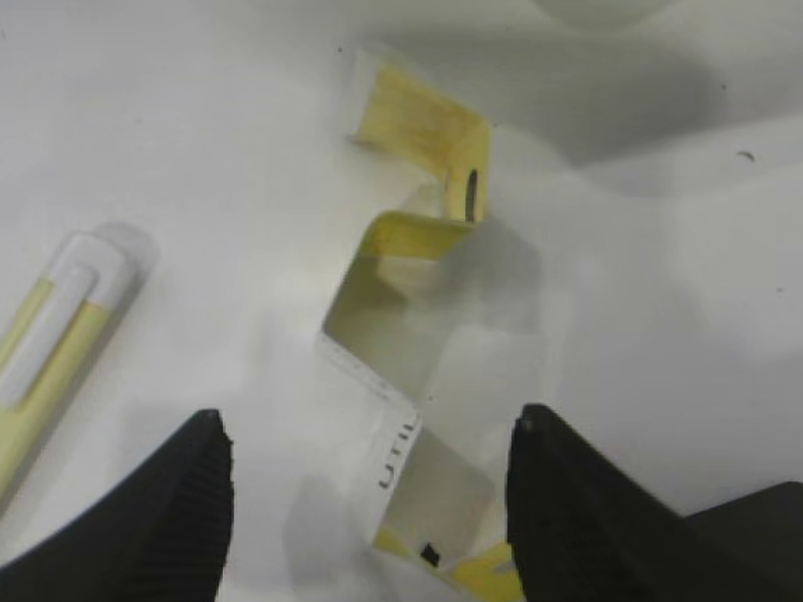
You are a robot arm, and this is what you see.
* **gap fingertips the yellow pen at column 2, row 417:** 7.2 cm
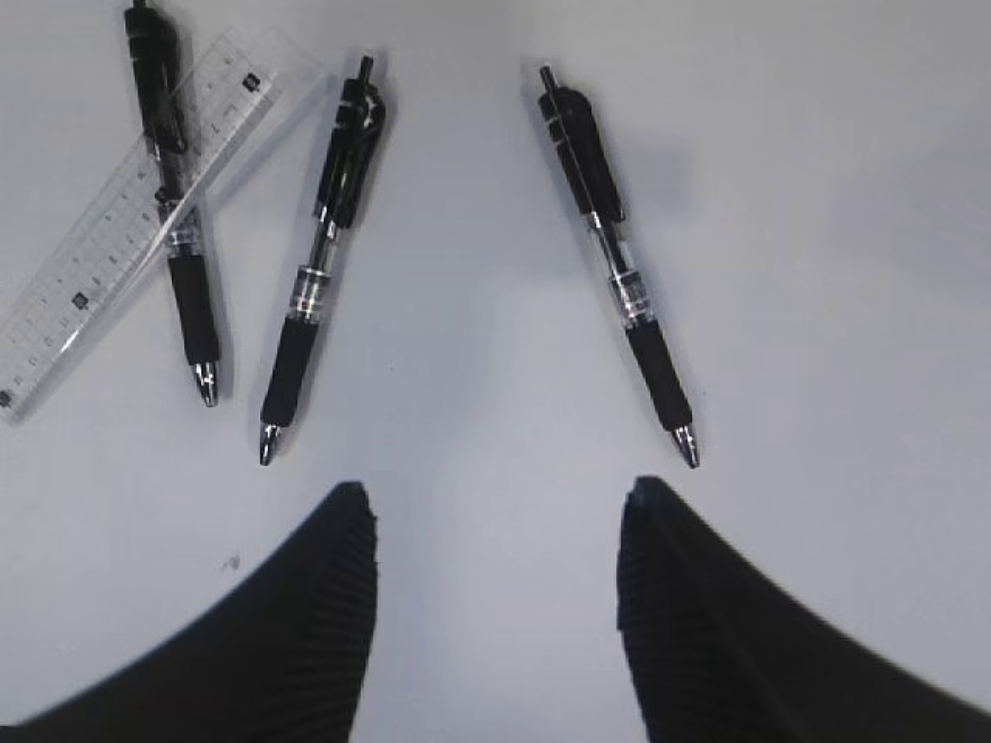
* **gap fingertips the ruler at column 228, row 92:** 19.5 cm
